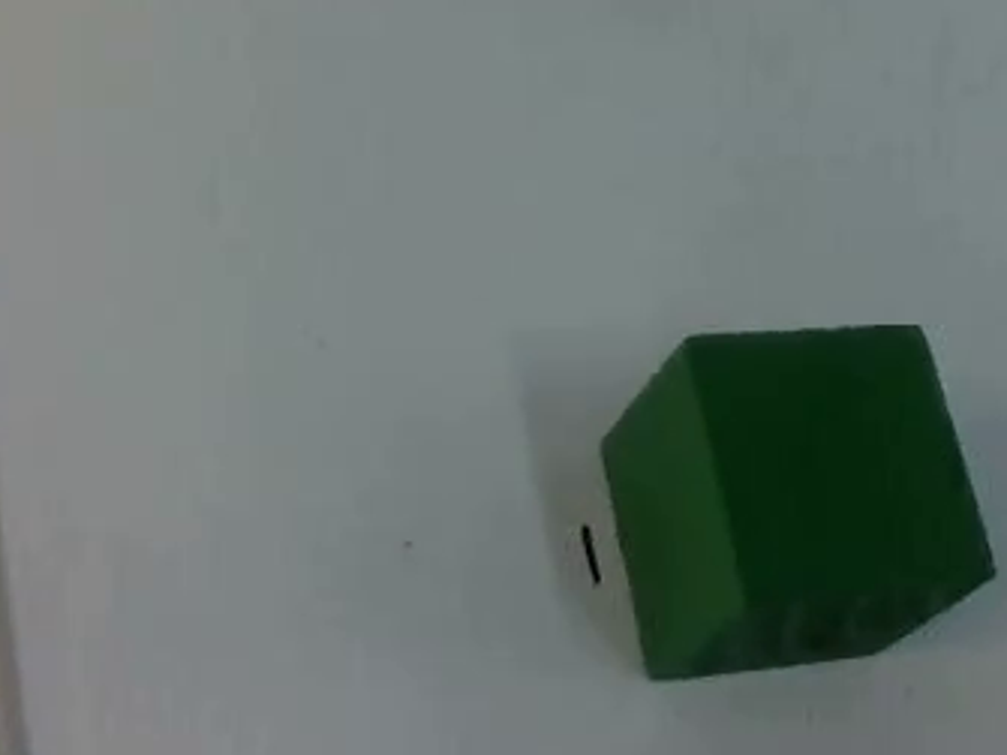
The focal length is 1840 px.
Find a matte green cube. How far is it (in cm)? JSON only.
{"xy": [798, 512], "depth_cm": 31.8}
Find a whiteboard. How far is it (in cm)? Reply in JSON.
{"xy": [422, 46], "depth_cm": 41.0}
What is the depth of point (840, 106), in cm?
43.7
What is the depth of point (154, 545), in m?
0.337
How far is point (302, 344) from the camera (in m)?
0.366
